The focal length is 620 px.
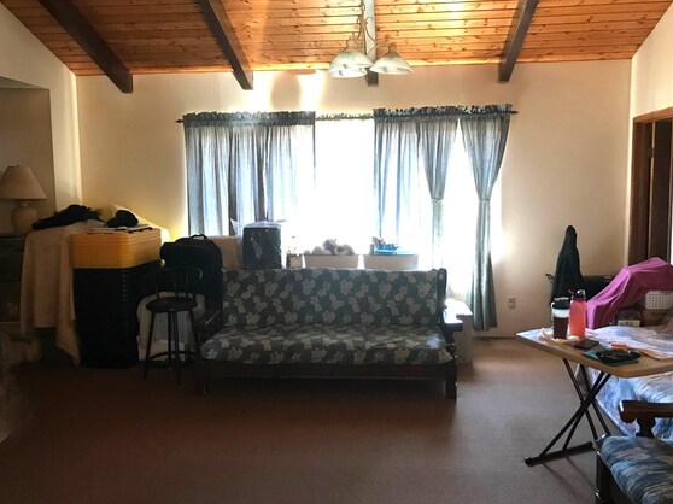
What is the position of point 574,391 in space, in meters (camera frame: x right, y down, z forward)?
(1.63, 0.95, 4.23)

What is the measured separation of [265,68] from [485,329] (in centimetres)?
311

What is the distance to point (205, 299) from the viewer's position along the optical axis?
517cm

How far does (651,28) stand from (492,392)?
320cm

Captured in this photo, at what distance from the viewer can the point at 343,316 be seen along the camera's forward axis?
4.71m

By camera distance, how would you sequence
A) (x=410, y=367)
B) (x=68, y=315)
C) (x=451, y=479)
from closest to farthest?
(x=451, y=479), (x=410, y=367), (x=68, y=315)

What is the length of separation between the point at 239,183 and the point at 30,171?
1.76 metres

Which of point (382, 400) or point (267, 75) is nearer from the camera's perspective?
point (382, 400)

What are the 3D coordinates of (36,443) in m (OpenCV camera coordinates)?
(-1.72, 1.10, 3.55)

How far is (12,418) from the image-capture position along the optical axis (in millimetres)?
3771

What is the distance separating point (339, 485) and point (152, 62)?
4.21 meters

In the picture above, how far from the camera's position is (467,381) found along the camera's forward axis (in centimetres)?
450

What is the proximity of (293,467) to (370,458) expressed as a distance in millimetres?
409

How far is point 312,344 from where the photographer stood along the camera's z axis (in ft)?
13.7

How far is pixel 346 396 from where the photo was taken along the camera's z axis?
4.22 m

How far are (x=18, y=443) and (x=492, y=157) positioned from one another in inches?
166

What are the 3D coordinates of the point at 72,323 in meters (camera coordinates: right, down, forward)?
(-2.12, 0.58, 4.99)

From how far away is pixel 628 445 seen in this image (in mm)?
2492

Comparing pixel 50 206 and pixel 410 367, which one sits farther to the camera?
pixel 50 206

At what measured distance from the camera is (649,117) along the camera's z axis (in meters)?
5.01

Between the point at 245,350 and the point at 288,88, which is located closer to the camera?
the point at 245,350

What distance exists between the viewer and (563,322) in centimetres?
306

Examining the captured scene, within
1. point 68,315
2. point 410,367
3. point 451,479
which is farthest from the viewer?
point 68,315
